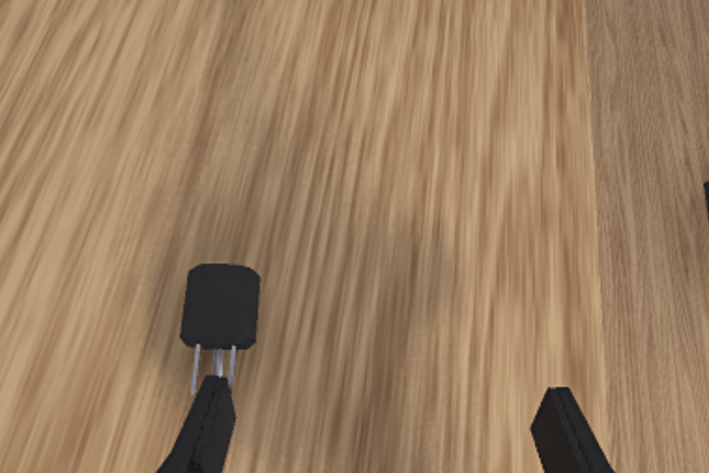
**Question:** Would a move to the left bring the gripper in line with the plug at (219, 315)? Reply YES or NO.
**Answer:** YES

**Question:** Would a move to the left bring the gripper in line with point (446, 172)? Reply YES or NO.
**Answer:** NO

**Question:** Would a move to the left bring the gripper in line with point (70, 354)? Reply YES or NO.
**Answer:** YES

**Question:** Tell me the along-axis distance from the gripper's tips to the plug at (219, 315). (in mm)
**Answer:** 33 millimeters

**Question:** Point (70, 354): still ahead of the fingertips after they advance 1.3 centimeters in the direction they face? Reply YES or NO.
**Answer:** YES

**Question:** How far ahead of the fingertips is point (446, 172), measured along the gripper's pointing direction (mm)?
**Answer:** 131 millimeters

